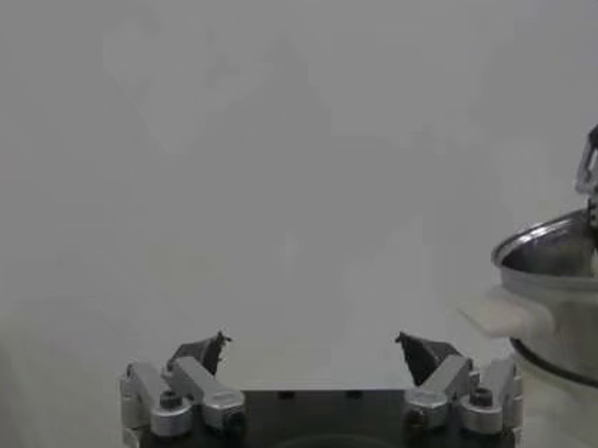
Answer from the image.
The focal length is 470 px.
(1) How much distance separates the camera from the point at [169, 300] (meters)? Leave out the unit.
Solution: 0.651
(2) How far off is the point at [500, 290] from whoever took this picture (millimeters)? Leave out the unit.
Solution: 366
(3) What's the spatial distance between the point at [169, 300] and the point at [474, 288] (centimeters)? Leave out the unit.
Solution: 43.3
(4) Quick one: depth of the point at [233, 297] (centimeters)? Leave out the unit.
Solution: 65.6
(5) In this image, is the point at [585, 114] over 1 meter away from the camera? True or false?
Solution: False
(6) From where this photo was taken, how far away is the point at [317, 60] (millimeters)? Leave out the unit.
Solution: 633
